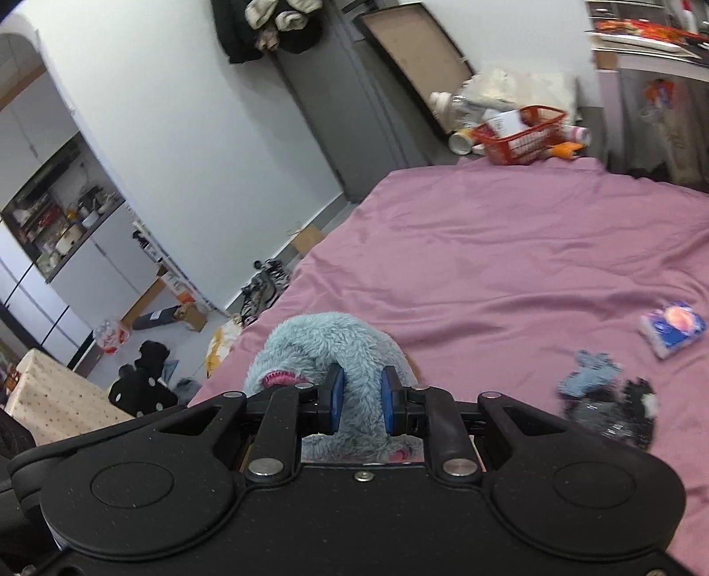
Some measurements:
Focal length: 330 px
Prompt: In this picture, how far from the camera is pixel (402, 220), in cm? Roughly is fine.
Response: That's 58 centimeters.

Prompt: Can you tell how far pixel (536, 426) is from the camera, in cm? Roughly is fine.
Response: Approximately 7 centimeters.

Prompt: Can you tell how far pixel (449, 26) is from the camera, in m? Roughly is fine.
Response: About 0.77 meters.

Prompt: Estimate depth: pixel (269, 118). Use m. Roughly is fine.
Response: Depth: 1.36 meters.

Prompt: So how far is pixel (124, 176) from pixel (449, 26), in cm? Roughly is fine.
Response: About 128 centimeters apart.

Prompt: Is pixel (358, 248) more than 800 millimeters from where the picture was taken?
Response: No.

